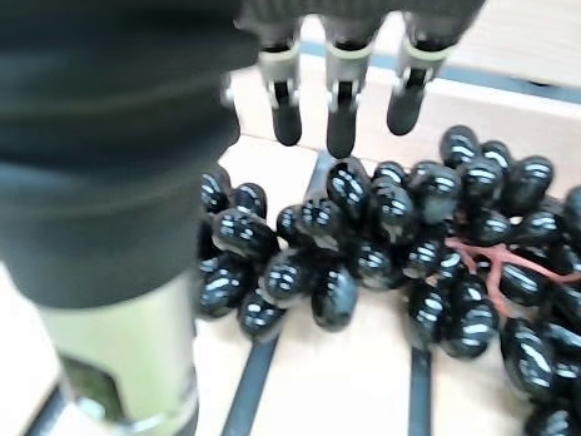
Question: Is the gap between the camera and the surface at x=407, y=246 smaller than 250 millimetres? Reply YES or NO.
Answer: YES

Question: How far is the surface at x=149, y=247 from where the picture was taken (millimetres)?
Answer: I'd estimate 60 millimetres.

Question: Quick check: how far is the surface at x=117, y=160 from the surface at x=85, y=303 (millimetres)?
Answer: Just about 24 millimetres.

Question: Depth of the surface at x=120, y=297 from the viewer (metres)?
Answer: The depth is 0.061 metres.

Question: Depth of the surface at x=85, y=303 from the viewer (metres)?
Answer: About 0.060 metres from the camera.

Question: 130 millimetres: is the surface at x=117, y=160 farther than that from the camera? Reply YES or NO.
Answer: NO

